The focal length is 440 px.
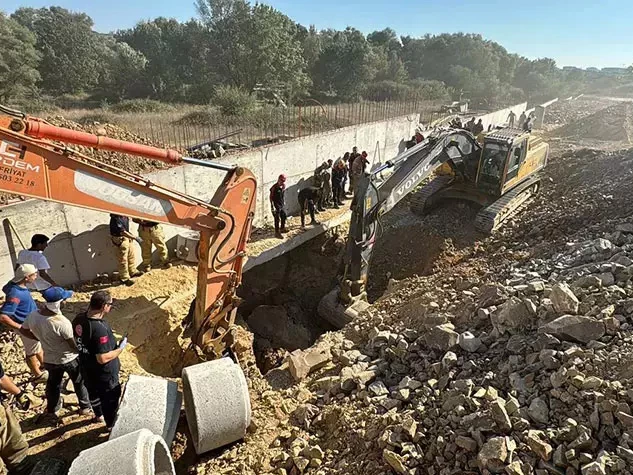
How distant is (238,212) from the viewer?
5302 millimetres

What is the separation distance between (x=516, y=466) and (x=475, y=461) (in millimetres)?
323

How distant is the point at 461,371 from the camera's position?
467 cm

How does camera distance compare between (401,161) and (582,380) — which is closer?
(582,380)

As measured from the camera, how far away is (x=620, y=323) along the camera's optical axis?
453cm

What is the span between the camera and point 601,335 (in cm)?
440

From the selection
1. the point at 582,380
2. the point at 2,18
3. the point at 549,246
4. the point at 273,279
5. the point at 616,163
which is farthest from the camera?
the point at 2,18

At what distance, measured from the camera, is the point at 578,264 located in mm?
6442

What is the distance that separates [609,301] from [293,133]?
12.1m

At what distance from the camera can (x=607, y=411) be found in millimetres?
3458

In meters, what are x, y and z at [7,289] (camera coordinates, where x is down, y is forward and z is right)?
(0.56, 4.55, -3.31)

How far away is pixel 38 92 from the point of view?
22160 millimetres

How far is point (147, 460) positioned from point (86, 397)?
2.09 m

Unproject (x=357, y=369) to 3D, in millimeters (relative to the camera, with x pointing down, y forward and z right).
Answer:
(1634, 5411, 503)

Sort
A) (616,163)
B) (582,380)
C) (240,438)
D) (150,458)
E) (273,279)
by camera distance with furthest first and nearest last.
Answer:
1. (616,163)
2. (273,279)
3. (240,438)
4. (582,380)
5. (150,458)

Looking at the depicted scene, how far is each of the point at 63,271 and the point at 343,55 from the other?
29747 mm

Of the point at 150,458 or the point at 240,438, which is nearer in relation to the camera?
the point at 150,458

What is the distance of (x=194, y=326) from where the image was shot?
572cm

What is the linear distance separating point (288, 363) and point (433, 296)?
242cm

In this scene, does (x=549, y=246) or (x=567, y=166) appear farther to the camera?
(x=567, y=166)

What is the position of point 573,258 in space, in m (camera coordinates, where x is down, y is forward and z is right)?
(0.31, 6.68, 3.85)

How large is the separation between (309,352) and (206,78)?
23.6 m

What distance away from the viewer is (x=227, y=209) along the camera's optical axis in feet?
17.0
